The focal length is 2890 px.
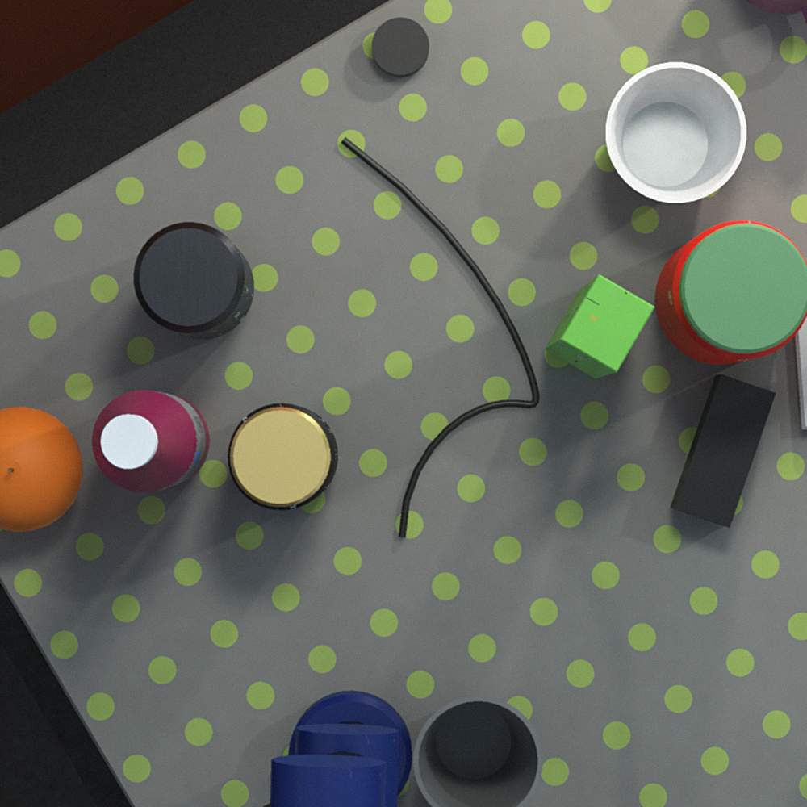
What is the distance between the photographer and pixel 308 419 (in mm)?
1719

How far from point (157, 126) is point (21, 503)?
912 millimetres

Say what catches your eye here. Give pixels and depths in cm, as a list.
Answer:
- block (722, 450): 180.0 cm
- bottle (150, 441): 160.2 cm

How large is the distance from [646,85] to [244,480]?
349 millimetres

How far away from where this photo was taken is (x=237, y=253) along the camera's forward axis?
1715mm

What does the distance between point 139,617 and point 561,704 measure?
273mm

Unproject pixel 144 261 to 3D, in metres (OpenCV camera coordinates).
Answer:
(-0.153, -0.084, 1.712)

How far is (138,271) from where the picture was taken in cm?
171.3

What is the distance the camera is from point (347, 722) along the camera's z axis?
178.8cm

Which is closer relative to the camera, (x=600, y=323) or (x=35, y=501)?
(x=600, y=323)

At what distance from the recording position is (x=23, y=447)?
1763 mm

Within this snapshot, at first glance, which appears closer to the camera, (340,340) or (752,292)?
(752,292)

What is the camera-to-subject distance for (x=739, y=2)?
1.836 m

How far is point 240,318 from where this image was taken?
1.801 meters

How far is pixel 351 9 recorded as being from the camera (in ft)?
8.606

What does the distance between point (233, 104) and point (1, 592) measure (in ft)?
2.947

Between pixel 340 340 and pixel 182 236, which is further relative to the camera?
pixel 340 340

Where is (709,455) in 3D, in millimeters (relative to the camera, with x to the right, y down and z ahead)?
(190, 32, 1800)
